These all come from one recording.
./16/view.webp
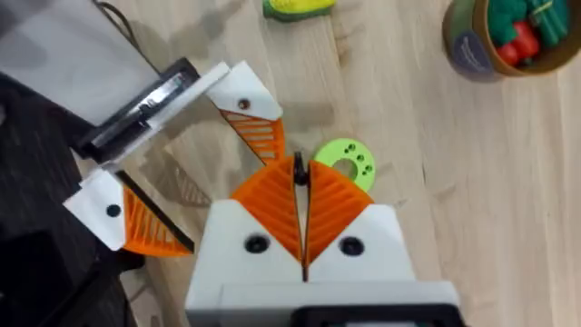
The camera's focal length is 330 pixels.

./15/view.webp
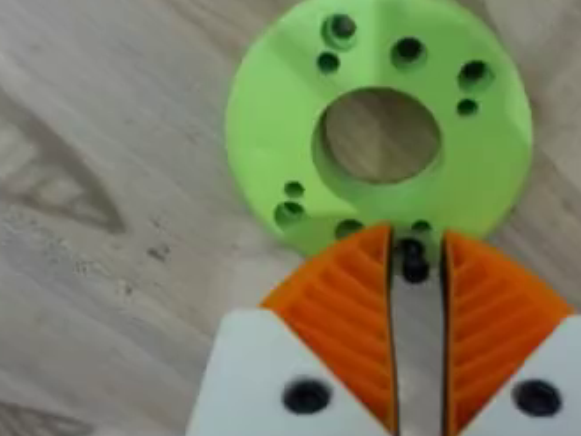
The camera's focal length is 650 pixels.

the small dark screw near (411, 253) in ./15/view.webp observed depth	0.20 m
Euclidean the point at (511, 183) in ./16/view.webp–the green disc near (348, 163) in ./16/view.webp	0.26 m
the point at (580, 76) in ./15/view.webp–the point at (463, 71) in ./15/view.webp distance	0.03 m
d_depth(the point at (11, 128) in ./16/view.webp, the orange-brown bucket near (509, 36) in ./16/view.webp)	0.76 m
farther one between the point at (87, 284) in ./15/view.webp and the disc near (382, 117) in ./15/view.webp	the point at (87, 284) in ./15/view.webp
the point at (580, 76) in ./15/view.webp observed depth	0.18 m
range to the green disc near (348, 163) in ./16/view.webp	0.46 m
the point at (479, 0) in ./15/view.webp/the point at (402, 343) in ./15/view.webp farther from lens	the point at (402, 343) in ./15/view.webp
